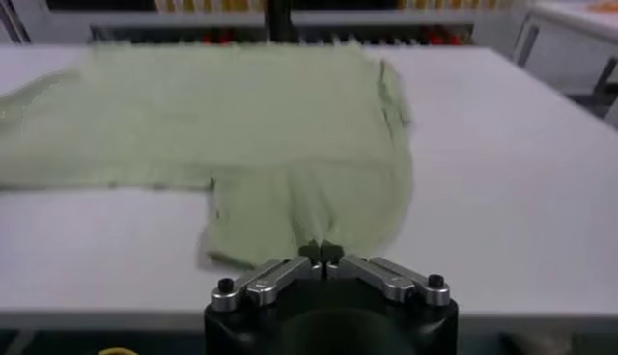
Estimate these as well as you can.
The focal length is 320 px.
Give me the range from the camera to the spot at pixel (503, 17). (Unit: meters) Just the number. 1.253
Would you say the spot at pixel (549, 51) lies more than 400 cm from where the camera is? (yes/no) no
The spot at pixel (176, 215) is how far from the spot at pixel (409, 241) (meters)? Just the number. 0.200
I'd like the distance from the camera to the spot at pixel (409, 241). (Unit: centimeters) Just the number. 25.8
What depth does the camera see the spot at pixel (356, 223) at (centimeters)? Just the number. 27.3
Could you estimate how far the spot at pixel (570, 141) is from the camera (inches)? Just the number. 14.9
